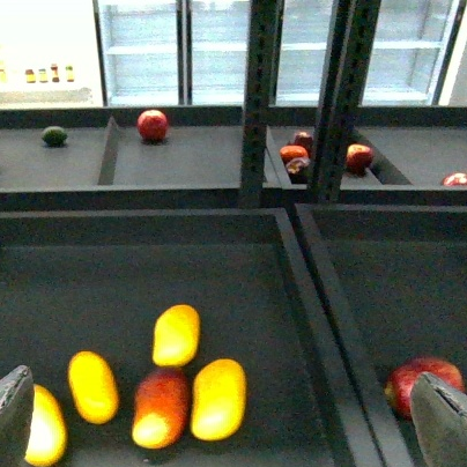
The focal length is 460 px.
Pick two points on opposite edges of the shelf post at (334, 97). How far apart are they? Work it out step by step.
Physical size: about 7.0 cm
Edge pixels: (321, 95), (359, 103)
Size in pixels = sqrt((359 - 321)^2 + (103 - 95)^2) = 39 px
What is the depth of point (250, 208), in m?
0.930
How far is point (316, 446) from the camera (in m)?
0.556
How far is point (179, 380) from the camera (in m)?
0.599
